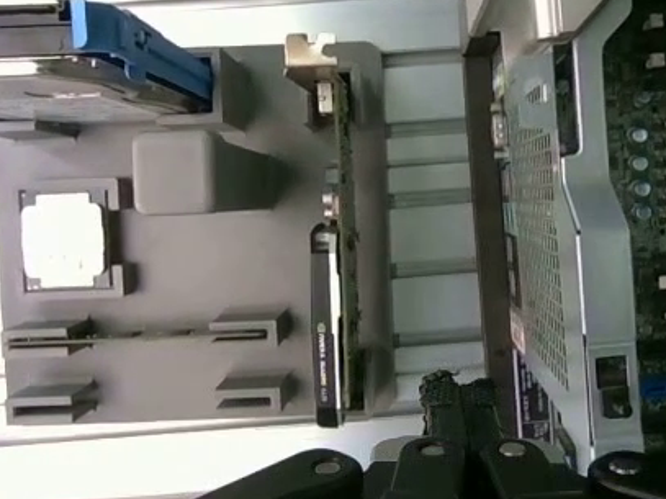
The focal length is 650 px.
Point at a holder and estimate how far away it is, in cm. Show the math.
Pixel: (180, 177)
Opposite edges: (204, 129), (207, 214)
Span in the image = sqrt((207 - 204)^2 + (214 - 129)^2) = 85 px
Physical span: about 2.9 cm
Distance = focal length * physical span / span in the image = 650 * 2.9 / 85 = 22.2 cm
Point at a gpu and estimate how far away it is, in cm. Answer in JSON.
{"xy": [333, 300], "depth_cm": 28.7}
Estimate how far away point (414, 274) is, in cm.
37.0
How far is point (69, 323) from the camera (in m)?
0.349
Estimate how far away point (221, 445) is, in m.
0.371
